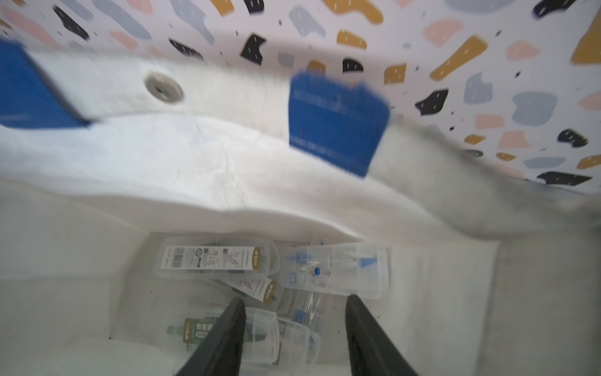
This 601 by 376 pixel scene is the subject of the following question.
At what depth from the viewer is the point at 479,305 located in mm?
79

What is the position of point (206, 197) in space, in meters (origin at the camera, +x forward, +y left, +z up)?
(0.181, 0.077, -0.009)

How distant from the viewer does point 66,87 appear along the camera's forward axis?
92 mm

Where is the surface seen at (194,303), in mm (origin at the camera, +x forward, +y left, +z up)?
(259, 125, -134)

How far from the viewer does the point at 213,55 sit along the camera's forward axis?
28.3 centimetres

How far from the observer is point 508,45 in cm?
19.1

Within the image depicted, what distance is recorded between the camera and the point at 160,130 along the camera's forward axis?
0.12 meters

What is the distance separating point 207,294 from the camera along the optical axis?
0.861 feet

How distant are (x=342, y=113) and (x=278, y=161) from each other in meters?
0.05

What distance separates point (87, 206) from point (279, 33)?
9.79 inches

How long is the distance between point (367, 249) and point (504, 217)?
134mm

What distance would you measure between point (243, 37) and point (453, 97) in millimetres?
259

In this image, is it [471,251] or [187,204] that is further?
[187,204]

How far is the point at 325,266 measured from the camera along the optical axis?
21.9 centimetres

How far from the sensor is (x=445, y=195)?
0.259 ft

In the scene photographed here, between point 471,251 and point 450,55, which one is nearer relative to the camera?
point 471,251

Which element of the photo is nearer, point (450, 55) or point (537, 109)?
point (450, 55)

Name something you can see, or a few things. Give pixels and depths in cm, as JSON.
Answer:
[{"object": "bag", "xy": [195, 156], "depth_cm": 13.7}]
